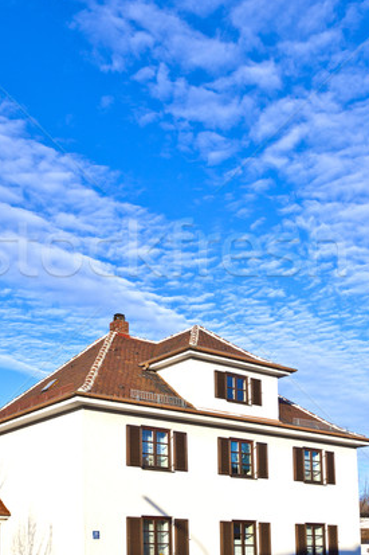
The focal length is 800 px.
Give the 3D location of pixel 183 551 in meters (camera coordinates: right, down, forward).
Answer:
(-0.06, 10.01, 29.49)

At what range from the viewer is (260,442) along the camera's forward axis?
111 ft

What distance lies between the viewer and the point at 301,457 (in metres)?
35.5

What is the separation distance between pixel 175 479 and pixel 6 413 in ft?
26.2

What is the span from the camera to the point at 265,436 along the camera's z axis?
3419 cm

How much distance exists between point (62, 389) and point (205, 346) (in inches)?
255

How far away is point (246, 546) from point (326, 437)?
695cm

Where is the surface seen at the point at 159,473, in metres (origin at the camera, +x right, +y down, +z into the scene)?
(-0.94, 7.18, 29.43)

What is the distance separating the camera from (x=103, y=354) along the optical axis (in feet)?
109

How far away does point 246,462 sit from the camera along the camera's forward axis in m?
33.2

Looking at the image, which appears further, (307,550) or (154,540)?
(307,550)

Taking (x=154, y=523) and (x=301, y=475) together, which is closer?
(x=154, y=523)

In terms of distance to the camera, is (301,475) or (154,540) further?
(301,475)

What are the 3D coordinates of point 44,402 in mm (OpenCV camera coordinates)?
(-5009, 4499, 28644)

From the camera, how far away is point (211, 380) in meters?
32.6

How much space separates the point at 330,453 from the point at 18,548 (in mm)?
15124

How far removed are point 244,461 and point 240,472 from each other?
0.54 m

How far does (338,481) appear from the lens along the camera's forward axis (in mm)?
37409

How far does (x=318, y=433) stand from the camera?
1425 inches

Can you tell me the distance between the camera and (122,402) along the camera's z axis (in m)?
28.3

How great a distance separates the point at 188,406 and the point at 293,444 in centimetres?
656
